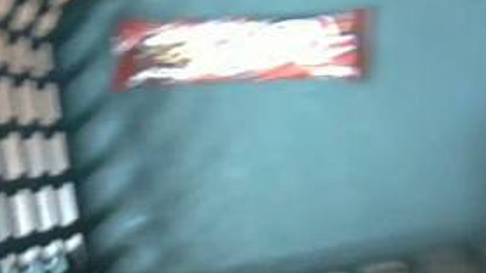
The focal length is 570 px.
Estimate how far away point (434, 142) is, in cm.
38.2
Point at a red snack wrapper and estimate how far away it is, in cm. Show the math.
Location: (175, 53)
Edges: (114, 54), (362, 43)
Size in the image = √((362 − 114)² + (54 − 43)²) = 248 px
Physical size ≈ 18.1 cm
Distance = focal length × physical size ÷ size in the image = 570 × 18.1 ÷ 248 = 41.6 cm
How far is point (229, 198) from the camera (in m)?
0.40
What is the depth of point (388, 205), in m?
0.38
